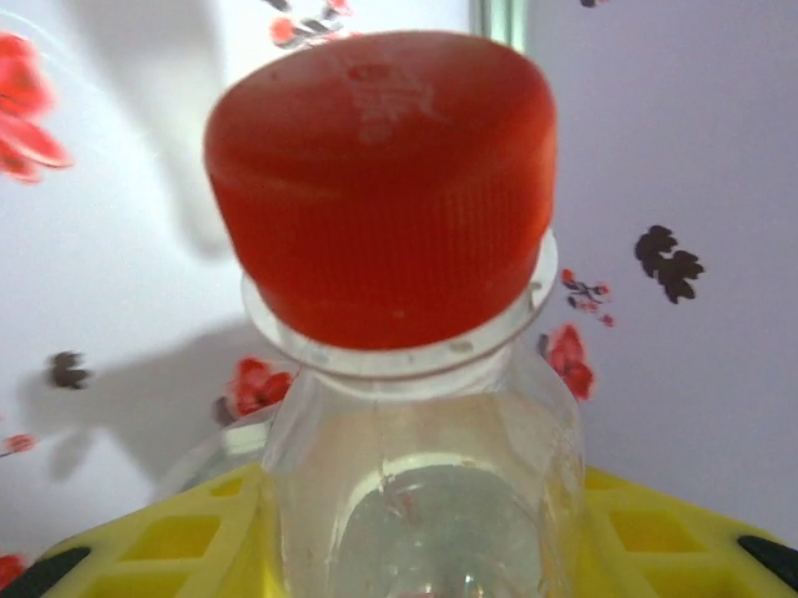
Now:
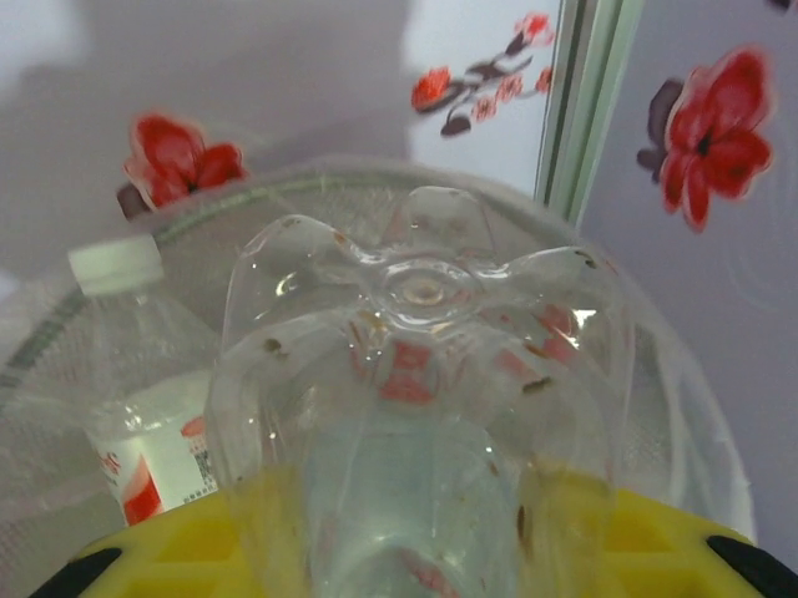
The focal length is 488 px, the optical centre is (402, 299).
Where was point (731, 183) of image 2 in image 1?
[582, 390]
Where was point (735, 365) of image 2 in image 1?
hidden
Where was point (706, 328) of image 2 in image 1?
hidden
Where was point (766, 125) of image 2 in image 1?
[587, 361]
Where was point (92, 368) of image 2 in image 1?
hidden
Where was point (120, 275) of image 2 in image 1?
[241, 446]
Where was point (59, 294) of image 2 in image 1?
[207, 456]
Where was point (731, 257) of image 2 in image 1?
[596, 436]
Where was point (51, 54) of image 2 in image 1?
[208, 329]
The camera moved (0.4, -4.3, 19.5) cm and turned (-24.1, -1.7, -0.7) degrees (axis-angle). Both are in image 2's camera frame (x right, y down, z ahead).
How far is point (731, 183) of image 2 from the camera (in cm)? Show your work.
Same point in image 1: (582, 390)
Lens distortion: small
Without the rotation = (582, 390) rotated by (24.1, 1.7, 0.7) degrees = (601, 184)
Disparity in x = 601 − 731 = -130 px
Pixels from centre = 601 − 402 = 199 px
Depth = (focal length × move right − pixels from centre × move ahead) / disparity = (488 × 0.4 − 199 × 19.5) / (-130) = (195.2 − 3880.5) / (-130) = -3685.3 / (-130) = 28.3 cm
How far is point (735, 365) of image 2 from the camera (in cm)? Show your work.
Same point in image 1: hidden, so can't triangulate
Estimated depth ≈ 33.6 cm
